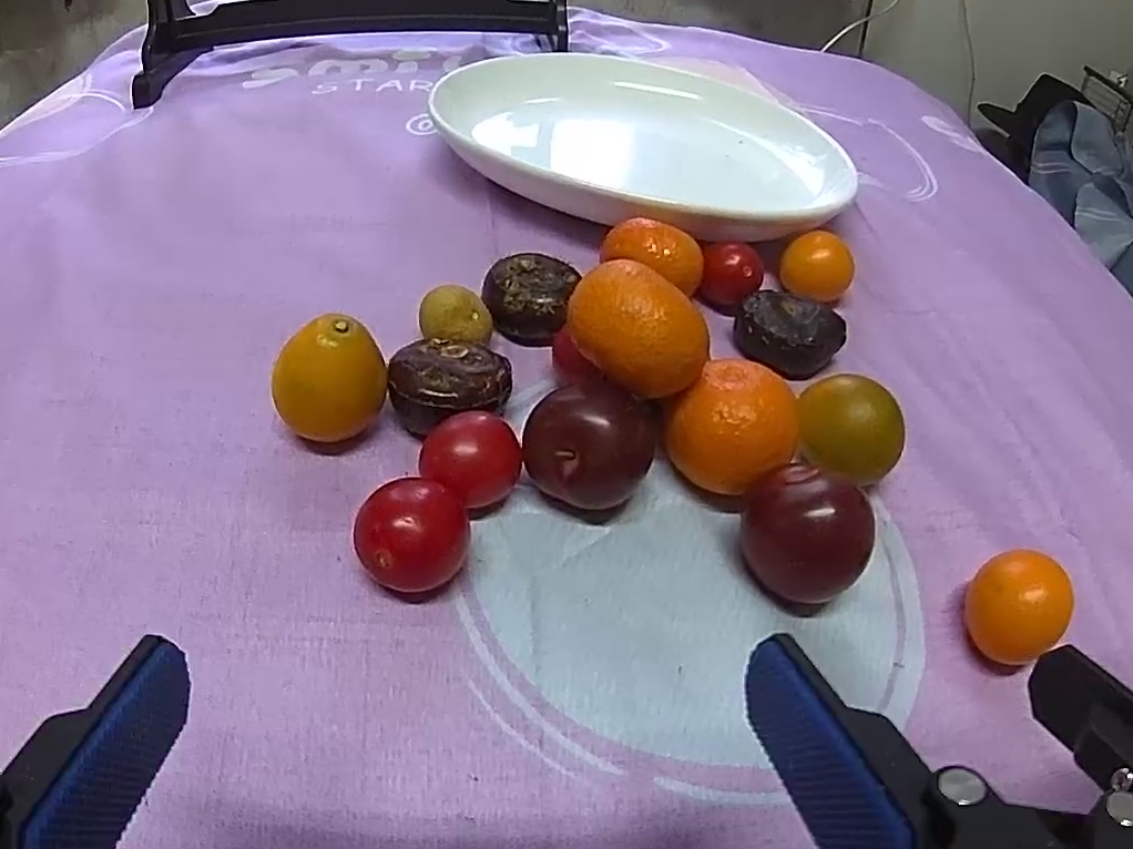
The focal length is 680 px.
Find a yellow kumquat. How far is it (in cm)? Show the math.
Pixel: (328, 379)
Opposite edges: (301, 327), (357, 438)
Size in pixels = √((357 − 301)² + (438 − 327)²) = 124 px
Physical size ≈ 3.9 cm
Depth = focal length × physical size / size in pixels = 680 × 3.9 / 124 = 21.4 cm
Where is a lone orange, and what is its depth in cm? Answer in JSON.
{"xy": [1019, 607], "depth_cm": 15.3}
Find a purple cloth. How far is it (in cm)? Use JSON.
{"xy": [31, 388], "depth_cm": 24.1}
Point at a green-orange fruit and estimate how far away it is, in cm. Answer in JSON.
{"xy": [850, 428], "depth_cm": 20.0}
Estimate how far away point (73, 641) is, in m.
0.174
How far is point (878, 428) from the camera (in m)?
0.198
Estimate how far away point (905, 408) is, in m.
0.247
